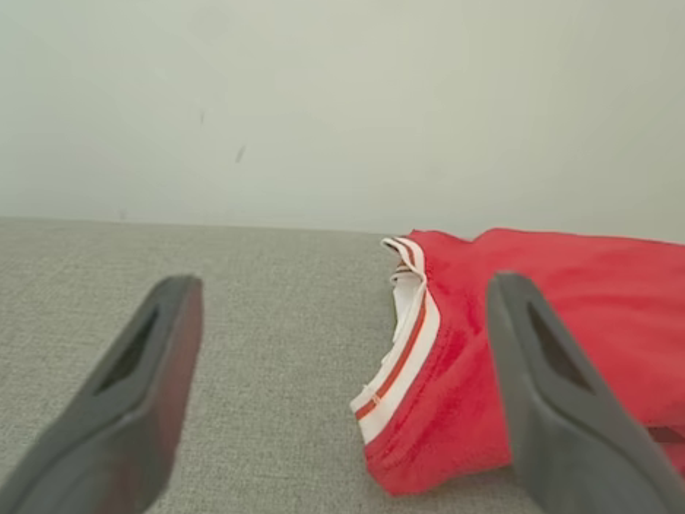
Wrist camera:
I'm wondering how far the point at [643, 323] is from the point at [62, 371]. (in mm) 270 millimetres.
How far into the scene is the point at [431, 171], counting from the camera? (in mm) 647 millimetres.
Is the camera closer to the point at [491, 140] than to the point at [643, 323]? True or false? False.
